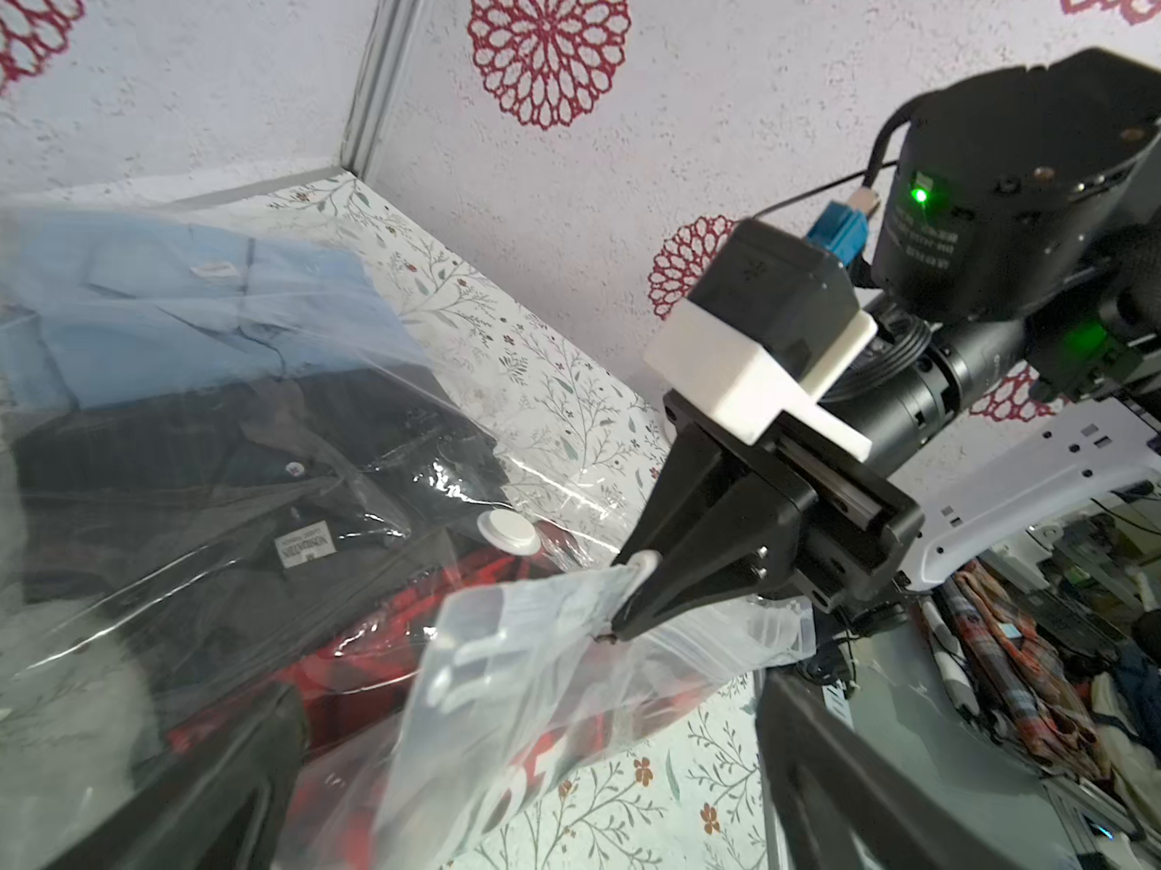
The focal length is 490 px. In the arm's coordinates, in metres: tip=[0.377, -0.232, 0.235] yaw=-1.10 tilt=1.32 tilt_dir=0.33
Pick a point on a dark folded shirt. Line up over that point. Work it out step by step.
Dark folded shirt: at (220, 483)
Where the gripper would land: (319, 868)
Error right in the image ≈ -0.118 m
Error up in the image ≈ 0.173 m
Image right, in the arm's axes = (cos(yaw), sin(yaw)) = (cos(-1.10), sin(-1.10)) = (0.454, -0.891)
Image up, in the arm's axes = (-sin(yaw), cos(yaw)) = (0.891, 0.454)
Move = error right × image right + error up × image up = -0.118 × (0.454, -0.891) + 0.173 × (0.891, 0.454) = (0.101, 0.184) m
New position = tip + move = (0.377, -0.232) + (0.101, 0.184) = (0.478, -0.048) m
Distance to move = √(0.101² + 0.184²) = 0.210 m
Lined up before moving (within 0.02 m)? 0.210 ≥ 0.02, so no
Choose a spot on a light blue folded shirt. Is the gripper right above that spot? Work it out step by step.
Light blue folded shirt: at (181, 300)
Where the gripper would land: (319, 868)
Error right in the image ≈ -0.208 m
Error up in the image ≈ 0.313 m
Image right, in the arm's axes = (cos(yaw), sin(yaw)) = (cos(-1.10), sin(-1.10)) = (0.454, -0.891)
Image up, in the arm's axes = (-sin(yaw), cos(yaw)) = (0.891, 0.454)
Move = error right × image right + error up × image up = -0.208 × (0.454, -0.891) + 0.313 × (0.891, 0.454) = (0.184, 0.327) m
New position = tip + move = (0.377, -0.232) + (0.184, 0.327) = (0.561, 0.095) m
Distance to move = √(0.184² + 0.327²) = 0.375 m
Lined up (within 0.02 m)? 0.375 ≥ 0.02, so no
